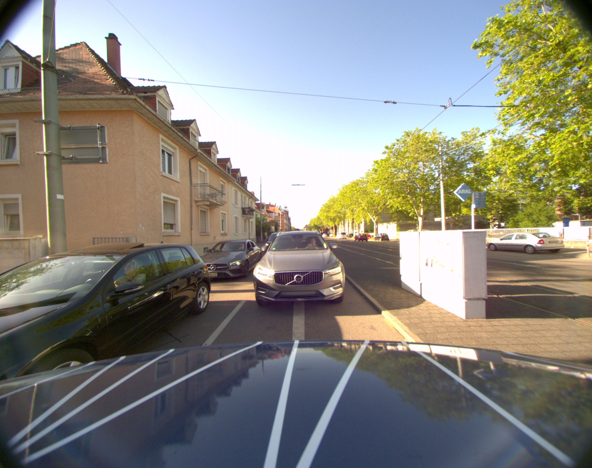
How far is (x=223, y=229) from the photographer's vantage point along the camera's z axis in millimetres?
20779

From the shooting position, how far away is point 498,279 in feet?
20.9

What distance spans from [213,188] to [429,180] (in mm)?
28118

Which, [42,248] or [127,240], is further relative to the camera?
[127,240]

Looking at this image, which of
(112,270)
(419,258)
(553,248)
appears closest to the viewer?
(112,270)

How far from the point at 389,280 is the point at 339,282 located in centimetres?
343

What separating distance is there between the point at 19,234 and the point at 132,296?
40.9 feet

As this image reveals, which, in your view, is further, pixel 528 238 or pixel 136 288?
pixel 528 238

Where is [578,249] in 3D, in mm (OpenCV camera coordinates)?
(19508, 898, 14434)

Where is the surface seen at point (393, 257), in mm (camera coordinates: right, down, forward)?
(5829, 1268, 12561)

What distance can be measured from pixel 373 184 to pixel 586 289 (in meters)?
30.0

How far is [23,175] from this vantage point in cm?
921

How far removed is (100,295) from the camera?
269 centimetres

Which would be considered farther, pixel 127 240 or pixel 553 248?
pixel 553 248

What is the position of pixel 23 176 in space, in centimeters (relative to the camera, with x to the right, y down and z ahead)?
(-1211, -266, 920)

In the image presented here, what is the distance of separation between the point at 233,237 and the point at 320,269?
66.6ft

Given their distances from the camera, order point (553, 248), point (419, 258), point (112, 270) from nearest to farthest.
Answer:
point (112, 270) < point (419, 258) < point (553, 248)

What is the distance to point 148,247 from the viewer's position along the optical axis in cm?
1005

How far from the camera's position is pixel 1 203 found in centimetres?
942

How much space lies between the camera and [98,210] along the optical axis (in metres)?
9.20

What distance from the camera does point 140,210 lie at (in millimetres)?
9620

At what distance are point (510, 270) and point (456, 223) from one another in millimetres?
41696

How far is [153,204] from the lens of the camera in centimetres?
1046
